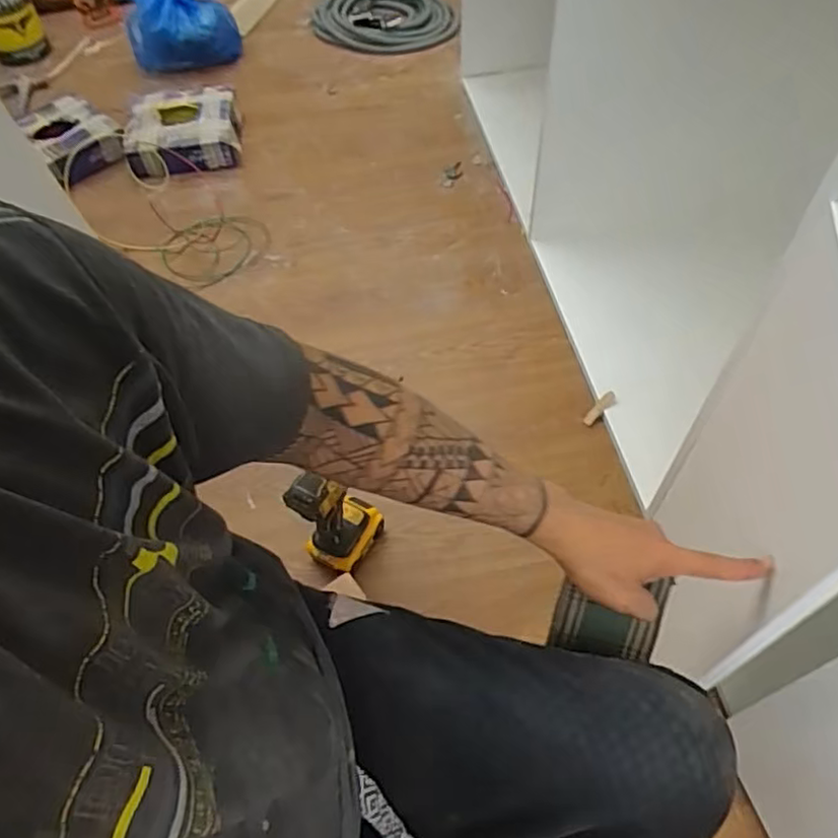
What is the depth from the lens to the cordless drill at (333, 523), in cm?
96.7
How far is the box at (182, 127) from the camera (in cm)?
165.9
